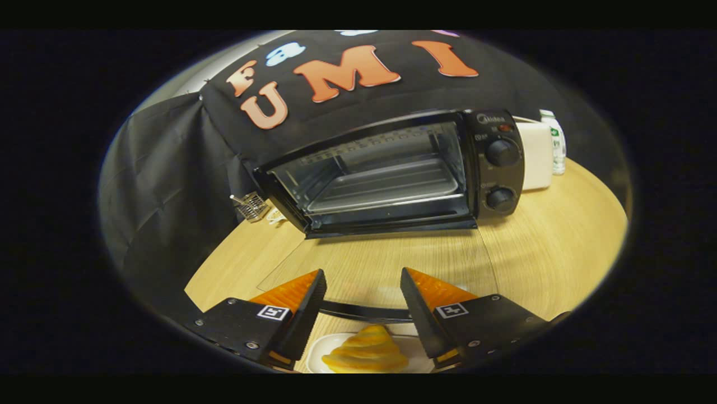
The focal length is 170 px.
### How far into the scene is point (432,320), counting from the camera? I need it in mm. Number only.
67

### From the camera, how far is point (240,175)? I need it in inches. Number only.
33.4

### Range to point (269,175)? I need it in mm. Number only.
230

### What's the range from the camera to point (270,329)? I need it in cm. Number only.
6.2

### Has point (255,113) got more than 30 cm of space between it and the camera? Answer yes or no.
yes

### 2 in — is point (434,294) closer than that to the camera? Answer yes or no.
no

